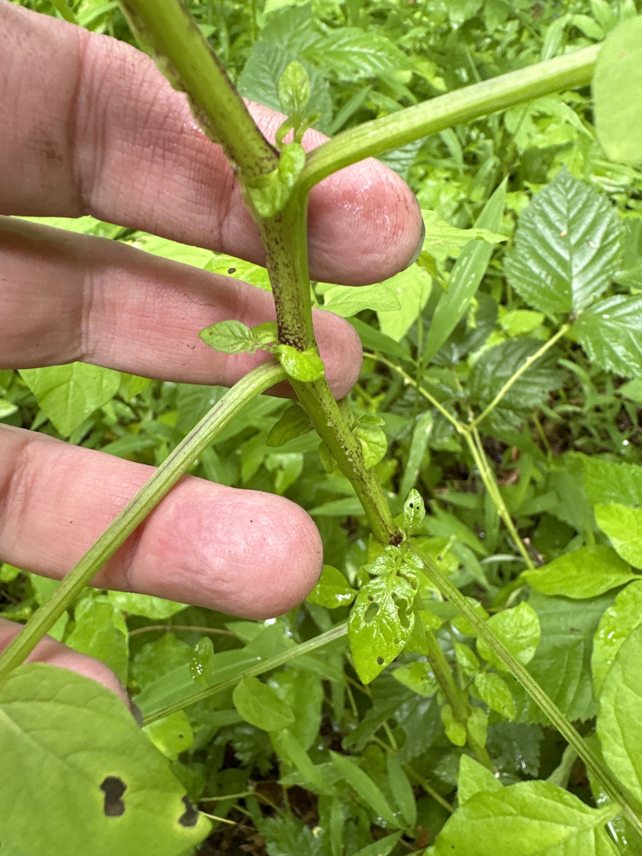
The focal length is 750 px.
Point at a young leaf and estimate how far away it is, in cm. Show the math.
Location: (465, 277)
Edge pixels: (425, 363), (504, 182)
Span in pixels = √((504 − 425)² + (363 − 182)²) = 197 px
Actual span ≈ 5.8 cm
Depth = focal length × actual span ÷ span in pixels = 750 × 5.8 ÷ 197 = 22.1 cm
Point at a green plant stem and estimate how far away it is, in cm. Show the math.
Location: (448, 111)
Edge pixels: (301, 173), (597, 57)
Span in pixels = √((597 − 301)² + (173 − 57)²) = 318 px
Actual span ≈ 4.2 cm
Depth = focal length × actual span ÷ span in pixels = 750 × 4.2 ÷ 318 = 9.9 cm
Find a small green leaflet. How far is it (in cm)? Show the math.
Location: (564, 247)
Edge pixels: (543, 312), (584, 184)
Span in pixels = √((584 − 543)² + (312 − 184)²) = 134 px
Actual span ≈ 3.7 cm
Depth = focal length × actual span ÷ span in pixels = 750 × 3.7 ÷ 134 = 20.7 cm
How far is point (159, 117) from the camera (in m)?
0.14
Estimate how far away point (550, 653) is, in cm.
17.5
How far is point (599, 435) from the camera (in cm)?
27.3
